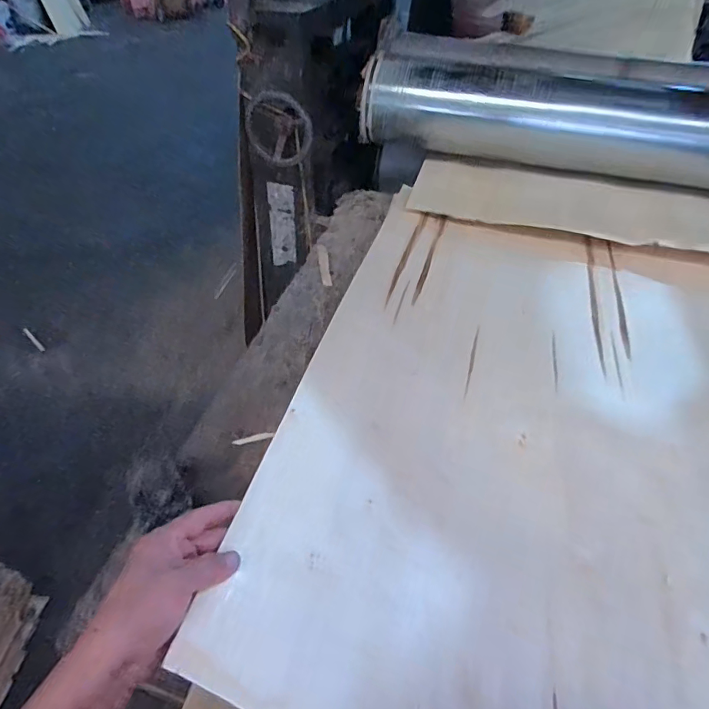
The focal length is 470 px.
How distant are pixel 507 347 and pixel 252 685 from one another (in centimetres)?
66.5

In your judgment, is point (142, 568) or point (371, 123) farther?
point (371, 123)

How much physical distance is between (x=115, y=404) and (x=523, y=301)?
58.27 inches

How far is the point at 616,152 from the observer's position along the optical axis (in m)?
1.145

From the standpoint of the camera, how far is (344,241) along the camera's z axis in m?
1.131

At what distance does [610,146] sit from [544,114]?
7.30 inches

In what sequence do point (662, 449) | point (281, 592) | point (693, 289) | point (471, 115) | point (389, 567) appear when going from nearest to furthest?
point (281, 592)
point (389, 567)
point (662, 449)
point (693, 289)
point (471, 115)

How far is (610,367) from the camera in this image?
82.3 cm

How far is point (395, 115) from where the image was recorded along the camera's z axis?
116.1cm

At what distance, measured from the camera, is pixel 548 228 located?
1150 mm

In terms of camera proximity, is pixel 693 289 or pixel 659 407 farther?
pixel 693 289

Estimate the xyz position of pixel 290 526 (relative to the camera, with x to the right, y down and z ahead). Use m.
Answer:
(-0.060, 0.162, 0.437)

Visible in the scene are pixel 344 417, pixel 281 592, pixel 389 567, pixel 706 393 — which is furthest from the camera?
pixel 706 393

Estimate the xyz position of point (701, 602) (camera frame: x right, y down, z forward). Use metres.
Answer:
(0.412, 0.294, 0.551)

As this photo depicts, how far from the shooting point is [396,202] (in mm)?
1165

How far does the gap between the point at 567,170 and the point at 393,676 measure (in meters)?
1.247

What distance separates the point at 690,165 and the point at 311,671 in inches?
51.85

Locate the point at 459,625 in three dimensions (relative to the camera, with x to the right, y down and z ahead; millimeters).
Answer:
(108, 280, 480)

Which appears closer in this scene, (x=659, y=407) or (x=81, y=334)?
(x=659, y=407)

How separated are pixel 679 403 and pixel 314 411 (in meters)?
0.623

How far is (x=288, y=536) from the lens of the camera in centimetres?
43.0

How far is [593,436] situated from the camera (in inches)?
27.96

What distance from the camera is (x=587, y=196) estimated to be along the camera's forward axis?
3.828 feet
